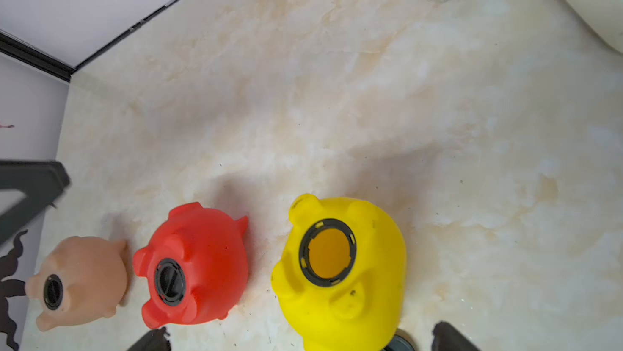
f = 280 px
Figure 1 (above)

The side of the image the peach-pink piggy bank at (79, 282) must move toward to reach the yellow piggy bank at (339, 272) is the right.
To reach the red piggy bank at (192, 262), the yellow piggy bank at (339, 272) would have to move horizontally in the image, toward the left.
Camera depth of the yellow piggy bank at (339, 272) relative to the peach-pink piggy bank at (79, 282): closer.
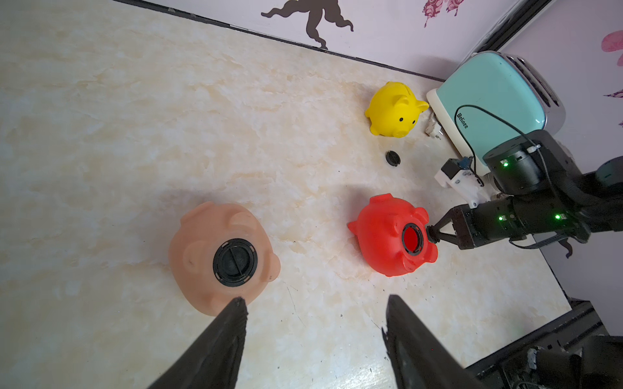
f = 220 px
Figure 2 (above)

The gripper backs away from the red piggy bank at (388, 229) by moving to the left.
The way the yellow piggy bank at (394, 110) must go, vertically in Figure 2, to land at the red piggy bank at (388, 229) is down.
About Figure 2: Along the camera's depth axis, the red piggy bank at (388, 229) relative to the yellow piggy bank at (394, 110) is closer.
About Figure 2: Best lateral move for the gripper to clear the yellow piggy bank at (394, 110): left.
